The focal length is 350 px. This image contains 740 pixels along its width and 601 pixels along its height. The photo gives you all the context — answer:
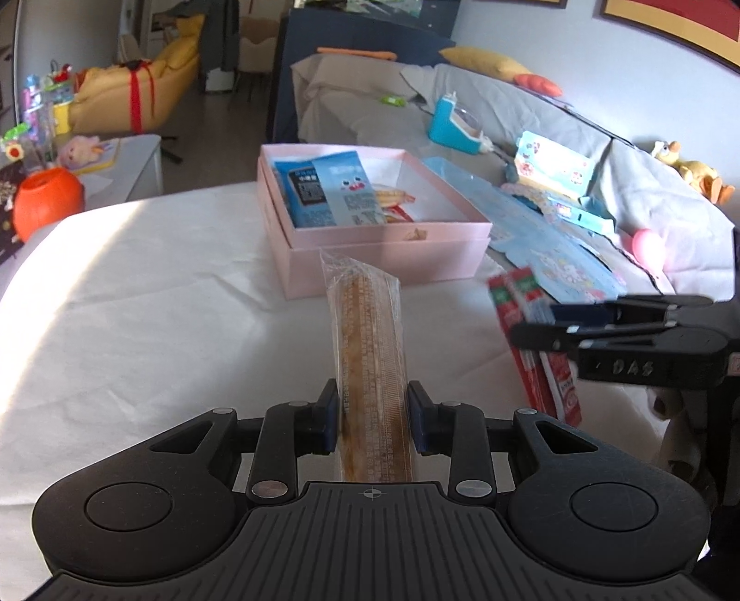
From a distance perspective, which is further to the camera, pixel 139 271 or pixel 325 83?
pixel 325 83

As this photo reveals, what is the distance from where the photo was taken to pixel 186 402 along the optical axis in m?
0.194

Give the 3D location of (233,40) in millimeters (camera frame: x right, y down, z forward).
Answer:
(-749, -1402, 1319)

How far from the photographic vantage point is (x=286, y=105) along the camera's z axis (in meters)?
1.661

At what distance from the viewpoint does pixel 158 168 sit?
0.861 m

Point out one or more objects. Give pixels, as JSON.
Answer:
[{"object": "orange pumpkin pot", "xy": [46, 204]}, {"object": "grey covered sofa", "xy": [532, 125]}, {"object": "pink box", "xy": [384, 264]}]

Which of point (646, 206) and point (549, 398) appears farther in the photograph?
point (646, 206)

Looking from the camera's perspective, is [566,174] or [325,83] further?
[325,83]

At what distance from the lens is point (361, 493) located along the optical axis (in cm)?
6.0

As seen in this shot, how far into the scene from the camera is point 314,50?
1.453 m

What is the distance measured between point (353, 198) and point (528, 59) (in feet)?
5.292

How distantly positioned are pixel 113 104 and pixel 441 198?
66.46 inches

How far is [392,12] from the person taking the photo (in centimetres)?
151.7

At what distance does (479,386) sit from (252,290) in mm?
201

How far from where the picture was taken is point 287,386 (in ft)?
0.730

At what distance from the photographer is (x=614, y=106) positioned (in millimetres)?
931

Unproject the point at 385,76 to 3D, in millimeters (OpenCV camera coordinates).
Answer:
(58, -1169, 1492)

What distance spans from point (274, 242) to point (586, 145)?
3.659ft
